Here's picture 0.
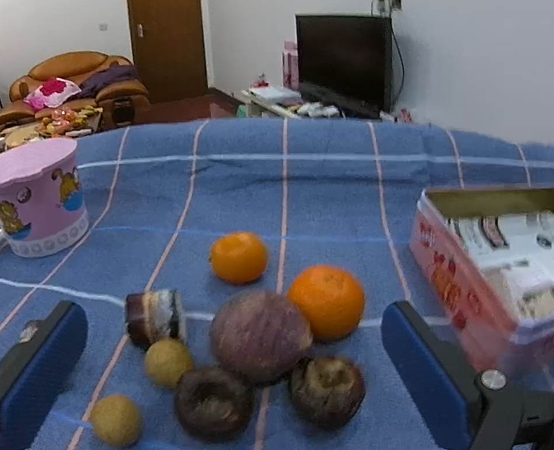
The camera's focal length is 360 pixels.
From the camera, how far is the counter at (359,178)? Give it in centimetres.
33.0 cm.

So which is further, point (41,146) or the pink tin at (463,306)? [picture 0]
Point (41,146).

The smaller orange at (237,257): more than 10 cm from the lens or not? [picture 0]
Yep.

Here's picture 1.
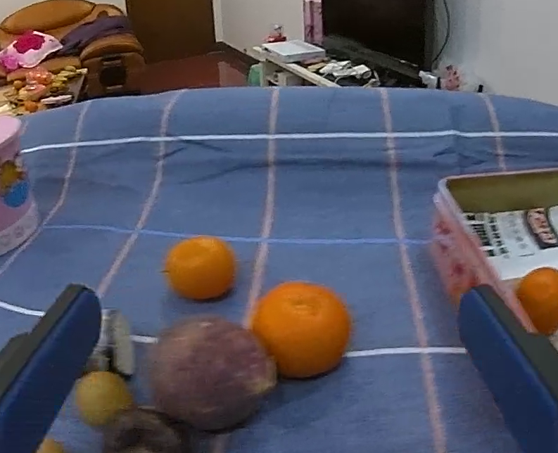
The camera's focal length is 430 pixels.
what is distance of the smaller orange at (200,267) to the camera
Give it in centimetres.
23.1 cm.

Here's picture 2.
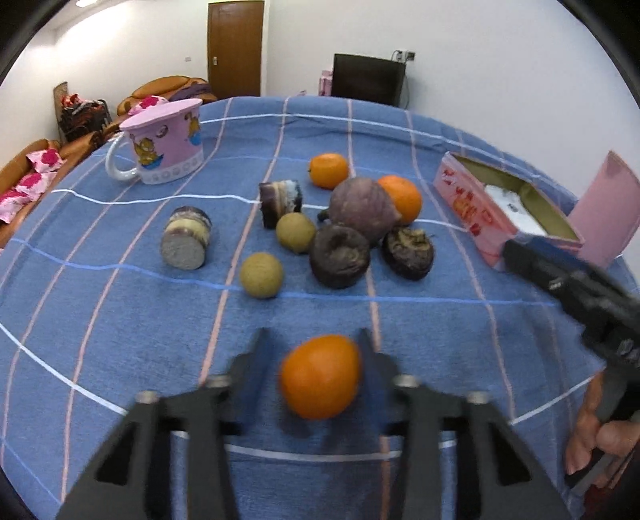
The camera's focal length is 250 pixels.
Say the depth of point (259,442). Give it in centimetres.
9.0 cm.

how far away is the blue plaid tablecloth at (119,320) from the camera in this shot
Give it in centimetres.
11.7 cm.

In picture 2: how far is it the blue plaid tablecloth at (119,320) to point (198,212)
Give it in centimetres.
9.0 cm.

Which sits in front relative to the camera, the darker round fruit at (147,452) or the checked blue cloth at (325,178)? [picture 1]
The darker round fruit.

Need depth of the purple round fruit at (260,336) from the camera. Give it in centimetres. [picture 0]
15.9 cm.

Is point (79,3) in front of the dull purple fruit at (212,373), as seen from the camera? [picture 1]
Nope.

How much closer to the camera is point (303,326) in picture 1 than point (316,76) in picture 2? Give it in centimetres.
185.5 cm.

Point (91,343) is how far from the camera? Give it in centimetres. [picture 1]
10.1 cm.

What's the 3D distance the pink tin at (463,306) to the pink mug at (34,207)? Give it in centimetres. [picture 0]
32.4 cm.

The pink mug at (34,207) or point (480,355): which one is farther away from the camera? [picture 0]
The pink mug at (34,207).

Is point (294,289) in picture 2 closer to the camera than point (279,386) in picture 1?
Yep.

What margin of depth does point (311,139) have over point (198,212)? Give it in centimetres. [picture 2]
13.8 cm.

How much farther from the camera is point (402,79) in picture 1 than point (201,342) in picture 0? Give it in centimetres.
131.1 cm.

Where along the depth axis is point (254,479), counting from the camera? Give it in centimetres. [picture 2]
7.8 cm.

